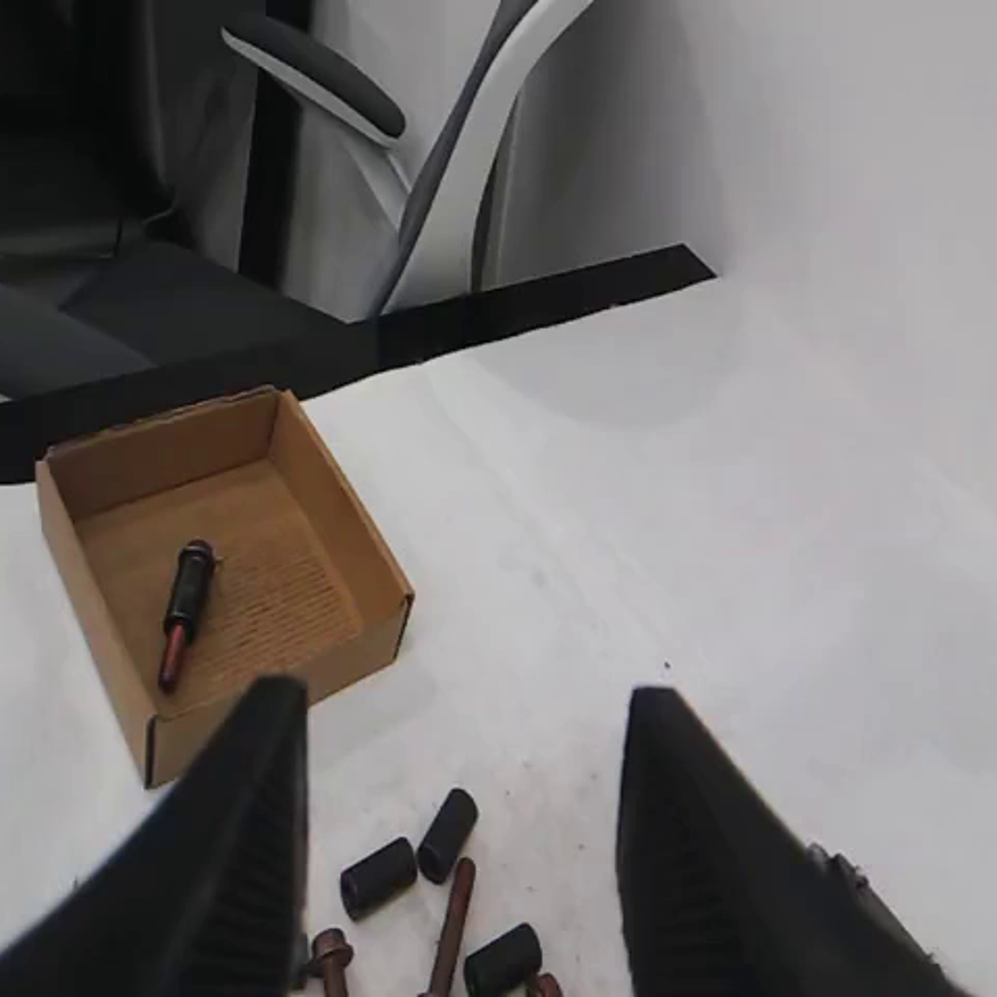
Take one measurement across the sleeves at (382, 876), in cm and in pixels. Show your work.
Physical span ≈ 2.9 cm
Endpoints: (344, 901), (414, 857)
Span in the image = √((414 - 344)² + (901 - 857)²) = 83 px
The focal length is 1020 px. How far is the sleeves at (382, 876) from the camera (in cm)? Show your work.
Distance from the camera = focal length × physical span / span in the image = 1020 × 2.9 / 83 = 35.6 cm
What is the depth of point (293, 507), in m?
0.52
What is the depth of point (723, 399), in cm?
69.4
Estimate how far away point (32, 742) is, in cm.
40.3
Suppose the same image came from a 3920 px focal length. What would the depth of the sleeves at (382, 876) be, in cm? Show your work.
Distance from the camera = focal length × physical span / span in the image = 3920 × 2.9 / 83 = 137.0 cm
